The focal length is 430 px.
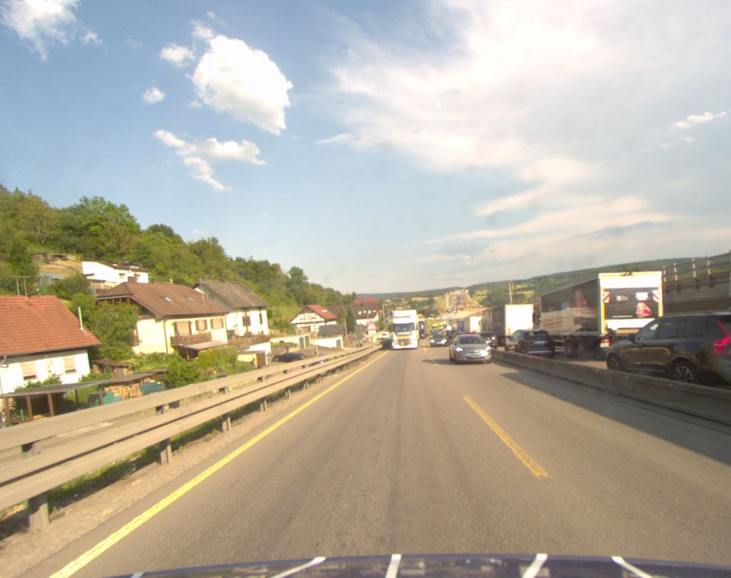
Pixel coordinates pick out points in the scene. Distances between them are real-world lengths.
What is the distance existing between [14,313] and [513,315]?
40.2 m

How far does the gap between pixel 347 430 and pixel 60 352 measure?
3657cm

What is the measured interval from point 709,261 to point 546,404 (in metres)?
19.2

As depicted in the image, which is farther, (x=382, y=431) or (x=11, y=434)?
(x=11, y=434)

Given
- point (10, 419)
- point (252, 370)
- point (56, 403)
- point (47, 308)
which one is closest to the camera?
point (10, 419)

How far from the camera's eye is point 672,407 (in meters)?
7.03

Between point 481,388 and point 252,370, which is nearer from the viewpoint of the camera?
point 481,388

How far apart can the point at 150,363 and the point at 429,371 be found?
30624mm

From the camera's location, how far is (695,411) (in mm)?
6457

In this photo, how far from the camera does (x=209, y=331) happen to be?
170ft

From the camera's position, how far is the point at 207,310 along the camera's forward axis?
171ft

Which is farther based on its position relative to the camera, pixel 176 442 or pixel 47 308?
pixel 47 308

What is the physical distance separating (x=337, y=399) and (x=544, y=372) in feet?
24.7

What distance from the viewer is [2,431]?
93.4 ft

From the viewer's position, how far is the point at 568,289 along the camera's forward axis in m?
21.4

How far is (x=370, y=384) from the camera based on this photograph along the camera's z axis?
1422cm

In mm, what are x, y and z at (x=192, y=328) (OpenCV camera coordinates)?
(-18956, 4675, 49105)

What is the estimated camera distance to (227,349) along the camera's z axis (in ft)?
157

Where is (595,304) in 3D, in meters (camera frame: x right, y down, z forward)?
(10.15, 0.71, 18.19)

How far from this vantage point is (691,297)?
23.1 m

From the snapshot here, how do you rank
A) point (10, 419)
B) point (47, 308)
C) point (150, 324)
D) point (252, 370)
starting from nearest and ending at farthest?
point (10, 419)
point (47, 308)
point (150, 324)
point (252, 370)

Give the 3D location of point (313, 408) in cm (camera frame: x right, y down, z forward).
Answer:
(-120, 282, 992)

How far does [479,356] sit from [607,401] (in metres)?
12.0
